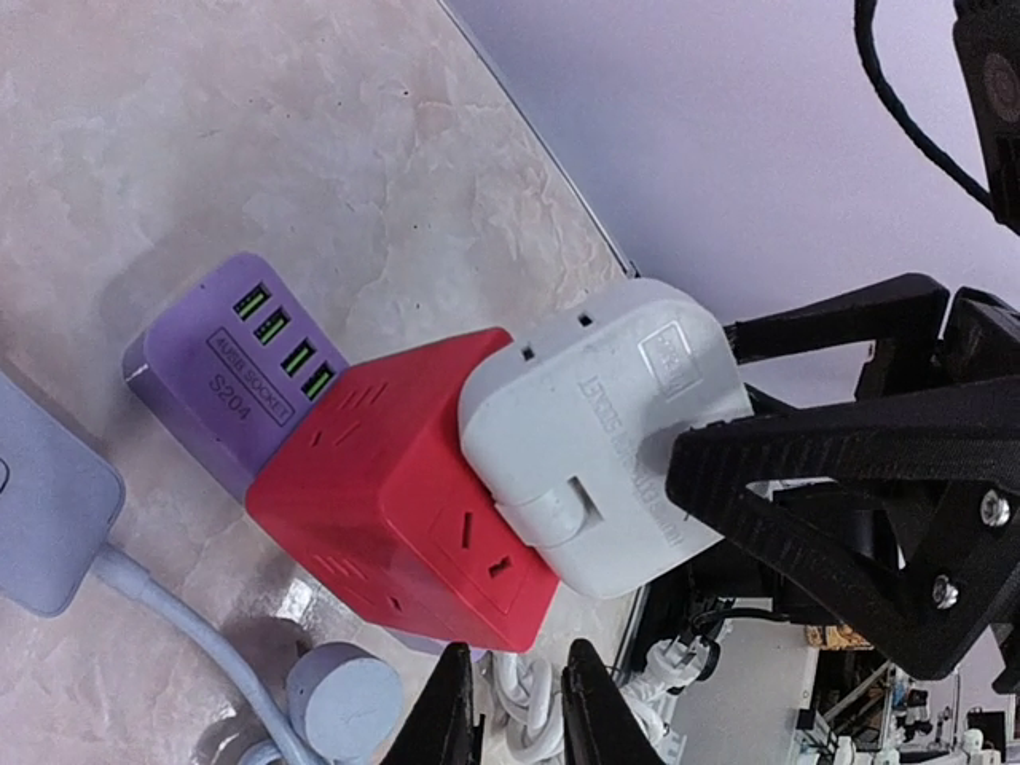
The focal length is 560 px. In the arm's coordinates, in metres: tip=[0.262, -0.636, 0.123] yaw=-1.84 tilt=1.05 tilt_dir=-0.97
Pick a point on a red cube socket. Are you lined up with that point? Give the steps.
Red cube socket: pixel (370, 494)
Going straight down, the gripper lands at: (268, 602)
Error right in the picture ≈ -0.019 m (measured in the arm's xy plane; from this camera angle, the point appears right of the landing spot)
Error up in the picture ≈ 0.031 m
Picture right, in the arm's axes = (cos(yaw), sin(yaw)) = (cos(-1.84), sin(-1.84)) = (-0.266, -0.964)
Picture up, in the arm's axes = (-sin(yaw), cos(yaw)) = (0.964, -0.266)
Move = error right × picture right + error up × picture up = -0.019 × (-0.266, -0.964) + 0.031 × (0.964, -0.266) = (0.035, 0.010) m
Target = tip + move = (0.262, -0.636) + (0.035, 0.010) = (0.297, -0.626) m
Distance to move = √(0.035² + 0.010²) = 0.036 m
Lined up (within 0.02 m)? 0.036 ≥ 0.02, so no
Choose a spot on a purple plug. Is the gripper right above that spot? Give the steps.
Purple plug: pixel (235, 362)
Going straight down, the gripper lands at: (268, 602)
Error right in the picture ≈ -0.028 m
Error up in the picture ≈ 0.069 m
Picture right, in the arm's axes = (cos(yaw), sin(yaw)) = (cos(-1.84), sin(-1.84)) = (-0.266, -0.964)
Picture up, in the arm's axes = (-sin(yaw), cos(yaw)) = (0.964, -0.266)
Move = error right × picture right + error up × picture up = -0.028 × (-0.266, -0.964) + 0.069 × (0.964, -0.266) = (0.074, 0.009) m
Target = tip + move = (0.262, -0.636) + (0.074, 0.009) = (0.336, -0.627) m
Distance to move = √(0.074² + 0.009²) = 0.075 m
Lined up (within 0.02 m)? 0.075 ≥ 0.02, so no
